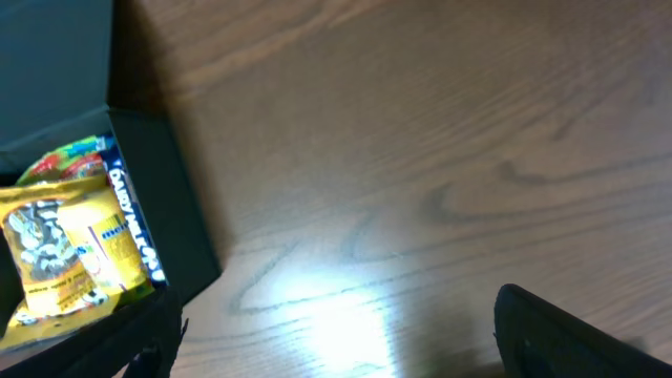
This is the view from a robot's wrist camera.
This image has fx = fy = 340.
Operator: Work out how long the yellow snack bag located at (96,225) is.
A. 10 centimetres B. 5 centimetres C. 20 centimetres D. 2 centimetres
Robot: A. 10 centimetres
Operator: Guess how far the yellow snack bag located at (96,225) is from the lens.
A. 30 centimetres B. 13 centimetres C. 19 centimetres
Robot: A. 30 centimetres
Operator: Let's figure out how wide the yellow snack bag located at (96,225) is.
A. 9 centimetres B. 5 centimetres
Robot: B. 5 centimetres
